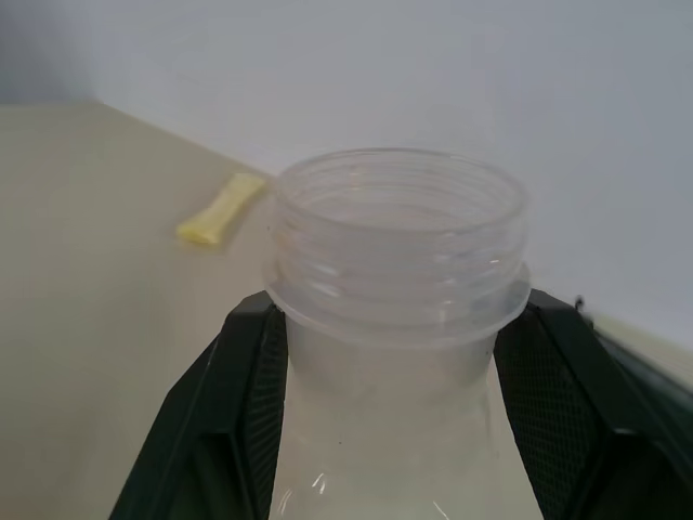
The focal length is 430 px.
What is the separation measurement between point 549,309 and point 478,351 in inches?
0.57

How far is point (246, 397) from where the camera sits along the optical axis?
61 millimetres

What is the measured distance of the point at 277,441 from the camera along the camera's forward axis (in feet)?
0.245

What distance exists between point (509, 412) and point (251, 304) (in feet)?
0.175

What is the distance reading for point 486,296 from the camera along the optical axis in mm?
76

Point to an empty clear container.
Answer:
[400,239]

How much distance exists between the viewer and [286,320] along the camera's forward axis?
0.257ft

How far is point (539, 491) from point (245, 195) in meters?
0.548

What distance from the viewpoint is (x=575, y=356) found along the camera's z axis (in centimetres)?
6.5

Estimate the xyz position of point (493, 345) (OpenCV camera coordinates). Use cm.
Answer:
(2.9, 1.6, 8.1)

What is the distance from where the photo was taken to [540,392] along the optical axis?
0.229 feet

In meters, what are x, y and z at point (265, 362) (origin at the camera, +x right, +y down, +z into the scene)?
(-0.012, 0.017, 0.068)

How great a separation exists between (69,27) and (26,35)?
0.360 feet

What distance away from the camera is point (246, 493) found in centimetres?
6.3

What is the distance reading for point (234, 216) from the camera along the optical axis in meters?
0.523
